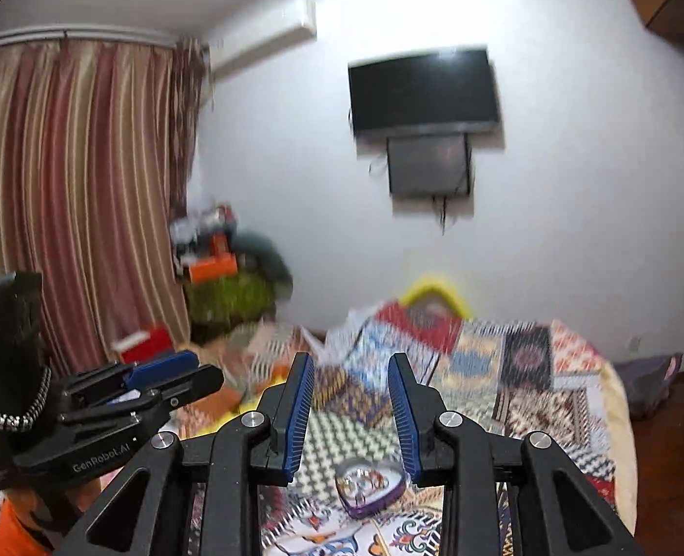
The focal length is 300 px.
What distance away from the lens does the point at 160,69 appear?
1499mm

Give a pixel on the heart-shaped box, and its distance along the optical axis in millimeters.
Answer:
(368, 487), 342 millimeters

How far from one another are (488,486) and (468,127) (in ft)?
4.740

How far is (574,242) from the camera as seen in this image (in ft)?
3.683

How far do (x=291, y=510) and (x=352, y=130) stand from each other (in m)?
1.627

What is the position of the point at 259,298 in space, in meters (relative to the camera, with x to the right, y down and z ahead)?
(-0.519, 0.128, 1.849)

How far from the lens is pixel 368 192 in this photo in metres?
1.558

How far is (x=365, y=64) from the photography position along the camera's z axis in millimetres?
1279

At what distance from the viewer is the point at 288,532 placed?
0.285m

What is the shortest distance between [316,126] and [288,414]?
5.775ft

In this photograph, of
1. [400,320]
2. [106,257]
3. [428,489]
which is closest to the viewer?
[428,489]

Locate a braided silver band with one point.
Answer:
(17, 423)

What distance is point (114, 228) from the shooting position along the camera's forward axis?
144.4 cm

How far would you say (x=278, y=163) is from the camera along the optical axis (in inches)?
69.27

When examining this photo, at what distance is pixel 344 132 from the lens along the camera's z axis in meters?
1.520

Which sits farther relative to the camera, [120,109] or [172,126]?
[172,126]

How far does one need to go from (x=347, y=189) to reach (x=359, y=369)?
1161 mm

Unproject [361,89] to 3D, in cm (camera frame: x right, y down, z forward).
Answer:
(9.9, -97.2, 133.3)

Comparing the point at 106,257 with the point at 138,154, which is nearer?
the point at 106,257
